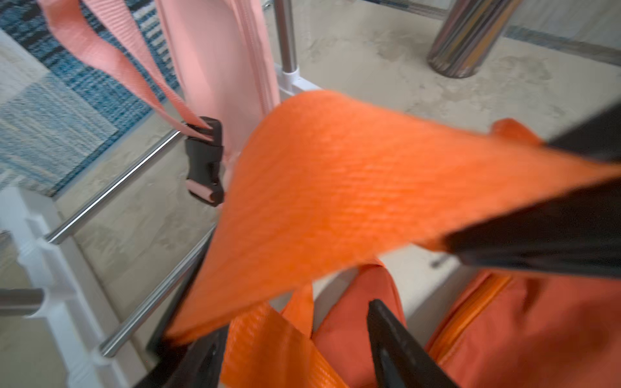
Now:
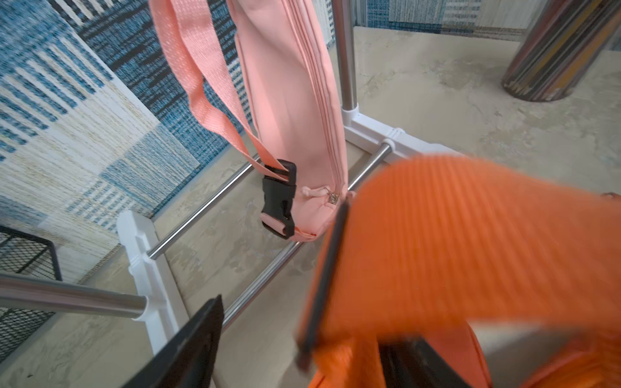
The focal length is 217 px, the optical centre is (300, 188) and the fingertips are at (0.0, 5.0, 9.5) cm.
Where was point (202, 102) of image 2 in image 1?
[80, 28]
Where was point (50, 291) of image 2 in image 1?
out of view
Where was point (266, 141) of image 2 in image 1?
[194, 100]
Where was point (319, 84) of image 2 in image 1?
[248, 32]
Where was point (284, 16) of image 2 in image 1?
out of view
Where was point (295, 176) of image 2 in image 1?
[221, 135]
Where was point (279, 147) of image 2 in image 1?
[211, 108]
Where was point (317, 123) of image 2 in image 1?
[249, 79]
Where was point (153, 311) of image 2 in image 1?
[56, 304]
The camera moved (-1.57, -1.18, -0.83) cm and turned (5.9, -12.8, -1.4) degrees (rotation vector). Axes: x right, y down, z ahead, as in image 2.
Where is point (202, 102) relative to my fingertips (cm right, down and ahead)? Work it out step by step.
Same point in image 1: (80, 28)
Lens distortion: small
Without the rotation = (80, 28) rotated by (-5.9, 12.8, 1.4) degrees = (173, 78)
Parallax in x = 173 − 202 = -29 px
Pixels from centre = 173 − 300 = -127 px
Depth = (focal length × move right − pixels from centre × move ahead) / parallax = (217 × (-1.57) − (-127) × (-0.83)) / (-29) = (-340.69 − 105.41) / (-29) = -446.1 / (-29) = 15.4 cm
Right of the camera ≈ -6.9 cm
Down from the camera ≈ -5.7 cm
Offset = (right, down, depth) − fingertips = (-6.9, -5.7, 15.4) − (0.0, 5.0, 9.5) = (-6.9, -10.7, 5.9) cm
Between the fingers? no
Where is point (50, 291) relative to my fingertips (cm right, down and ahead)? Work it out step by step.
Same point in image 1: out of view, so can't triangulate
Depth by eye ≈ 18.4 cm
Right of the camera ≈ -21.2 cm
Down from the camera ≈ 8.2 cm
Offset = (right, down, depth) − fingertips = (-21.2, 8.2, 18.4) − (0.0, 5.0, 9.5) = (-21.2, 3.2, 8.9) cm
Between the fingers? no
